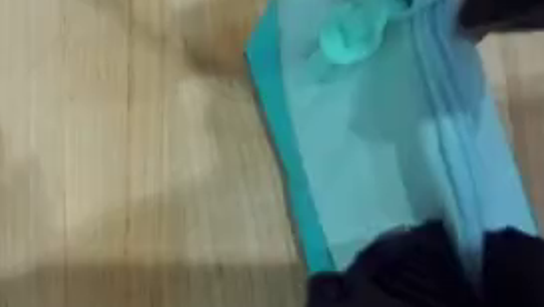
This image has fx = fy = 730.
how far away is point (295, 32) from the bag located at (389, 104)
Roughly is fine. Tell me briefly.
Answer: The Euclidean distance from the bag located at (389, 104) to point (295, 32) measures 5 cm.
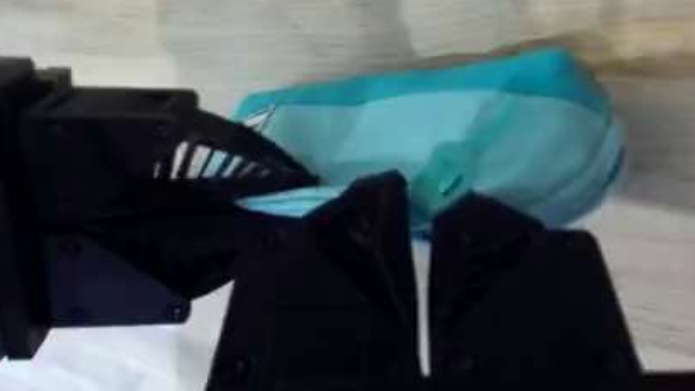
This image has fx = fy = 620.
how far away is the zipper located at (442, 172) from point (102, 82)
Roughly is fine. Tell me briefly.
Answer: The Euclidean distance from point (102, 82) to the zipper located at (442, 172) measures 35 cm.
